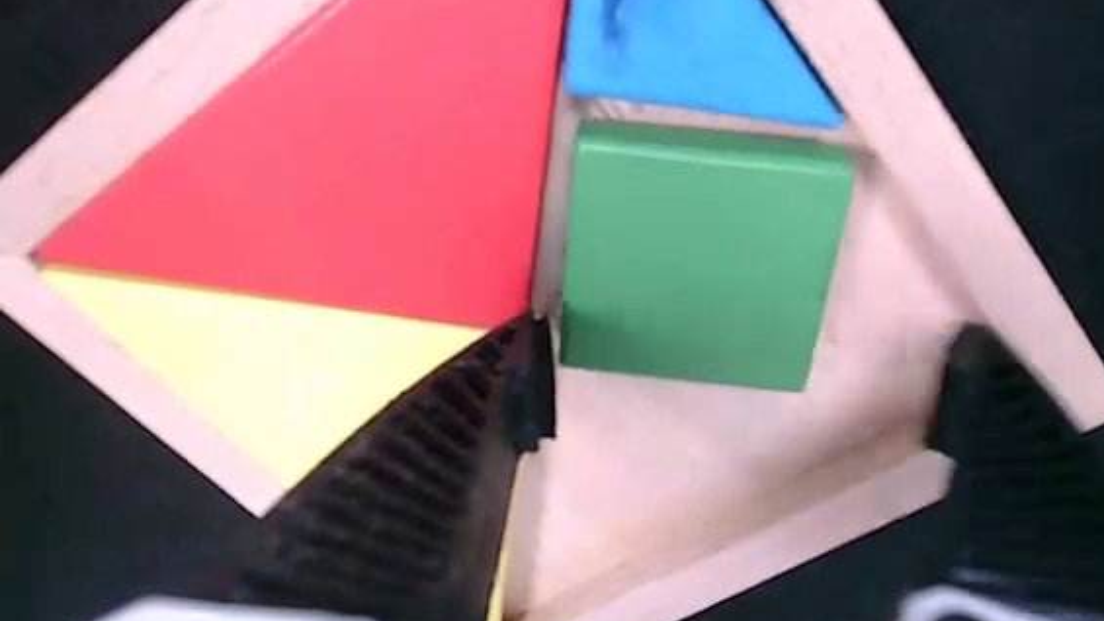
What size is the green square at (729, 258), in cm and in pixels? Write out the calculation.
Physical size ~ 3.5 cm
Edge pixels: (569, 241), (832, 269)
Apparent size = sqrt((832 - 569)**2 + (269 - 241)**2) = 264 px
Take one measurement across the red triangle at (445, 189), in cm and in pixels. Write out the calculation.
Physical size ~ 4.5 cm
Edge pixels: (309, 26), (528, 288)
Apparent size = sqrt((528 - 309)**2 + (288 - 26)**2) = 341 px
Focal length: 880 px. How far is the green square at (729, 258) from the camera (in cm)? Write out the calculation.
Distance = focal length * physical size / apparent size = 880 * 3.5 / 264 = 11.7 cm
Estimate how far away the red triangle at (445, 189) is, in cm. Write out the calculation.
Distance = focal length * physical size / apparent size = 880 * 4.5 / 341 = 11.6 cm
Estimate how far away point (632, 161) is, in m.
0.111
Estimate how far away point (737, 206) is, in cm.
11.3
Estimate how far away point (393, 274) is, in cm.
12.5
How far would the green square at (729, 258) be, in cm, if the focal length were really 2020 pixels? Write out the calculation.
Distance = focal length * physical size / apparent size = 2020 * 3.5 / 264 = 26.8 cm
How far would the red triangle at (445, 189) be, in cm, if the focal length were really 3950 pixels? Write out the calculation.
Distance = focal length * physical size / apparent size = 3950 * 4.5 / 341 = 52.1 cm
